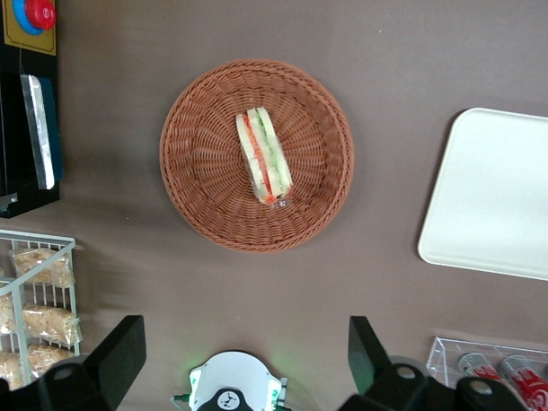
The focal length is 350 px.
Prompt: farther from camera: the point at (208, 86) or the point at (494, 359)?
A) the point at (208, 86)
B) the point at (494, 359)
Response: B

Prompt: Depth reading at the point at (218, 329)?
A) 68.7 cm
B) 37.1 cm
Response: A

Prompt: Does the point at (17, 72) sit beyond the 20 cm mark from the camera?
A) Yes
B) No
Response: A

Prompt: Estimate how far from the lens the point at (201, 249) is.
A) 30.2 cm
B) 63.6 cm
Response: B

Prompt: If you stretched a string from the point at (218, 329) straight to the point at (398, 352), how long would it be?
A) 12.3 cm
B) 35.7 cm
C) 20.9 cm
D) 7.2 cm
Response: B

